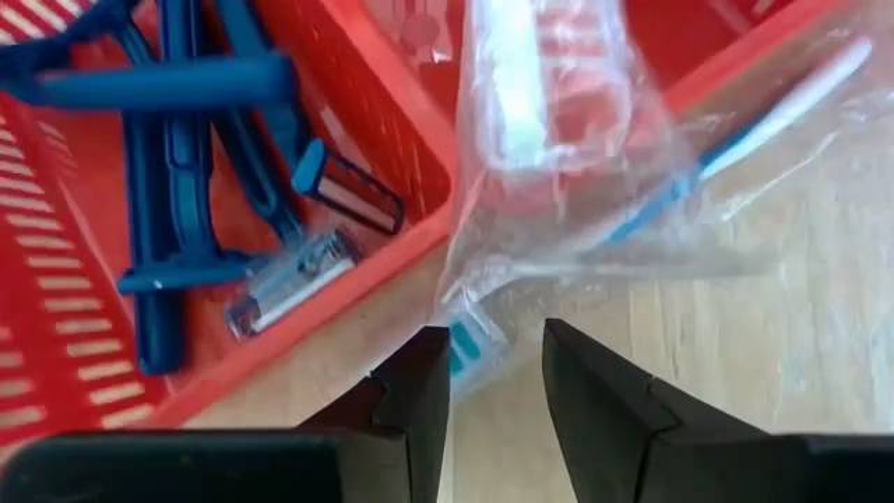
the toothbrush near 830,74 left-right relation to gripper: Right.
camera-to-toothbrush near 830,74 distance: 5 in.
Fingers up or down in cam image for the toothbrush near 830,74: Up.
